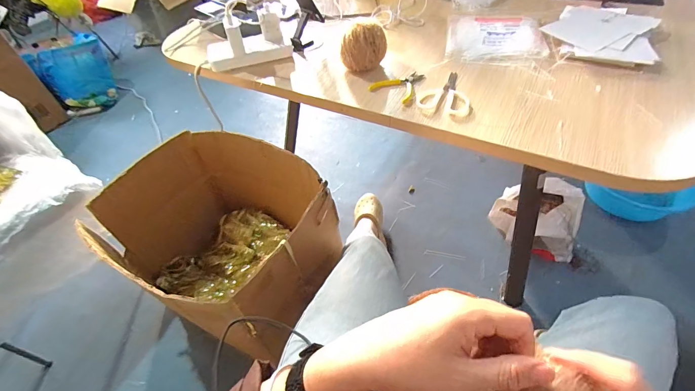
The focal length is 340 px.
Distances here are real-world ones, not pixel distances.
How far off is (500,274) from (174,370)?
44.14 inches

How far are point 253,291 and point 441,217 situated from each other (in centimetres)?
86.5

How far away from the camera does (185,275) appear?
118.2 cm

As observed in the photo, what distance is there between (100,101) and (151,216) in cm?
143.3

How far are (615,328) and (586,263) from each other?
2.587 ft

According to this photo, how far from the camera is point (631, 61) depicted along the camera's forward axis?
660 millimetres

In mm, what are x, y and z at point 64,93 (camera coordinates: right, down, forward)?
(-1604, -579, 1950)

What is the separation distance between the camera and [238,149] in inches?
42.97

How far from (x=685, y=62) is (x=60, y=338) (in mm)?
1795

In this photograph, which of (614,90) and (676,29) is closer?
(614,90)

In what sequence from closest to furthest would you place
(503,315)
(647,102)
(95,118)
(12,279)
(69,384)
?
(503,315) → (647,102) → (12,279) → (69,384) → (95,118)

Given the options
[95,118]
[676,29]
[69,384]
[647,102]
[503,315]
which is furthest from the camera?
[95,118]

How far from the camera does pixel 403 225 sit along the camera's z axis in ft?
4.49

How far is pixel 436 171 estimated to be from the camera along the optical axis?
1.49 meters

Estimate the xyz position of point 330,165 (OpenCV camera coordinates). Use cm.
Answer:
(-8.0, -14.0, 163.0)

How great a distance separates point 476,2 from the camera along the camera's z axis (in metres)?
0.94

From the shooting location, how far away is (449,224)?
1347mm

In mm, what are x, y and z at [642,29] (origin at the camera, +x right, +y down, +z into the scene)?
(613, -345, 716)

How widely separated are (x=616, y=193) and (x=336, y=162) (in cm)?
115.0

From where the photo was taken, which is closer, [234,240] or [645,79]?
[645,79]

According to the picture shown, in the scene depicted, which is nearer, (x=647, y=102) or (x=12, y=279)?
(x=647, y=102)

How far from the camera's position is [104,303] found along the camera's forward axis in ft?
3.95

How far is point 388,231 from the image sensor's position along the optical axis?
1365 mm
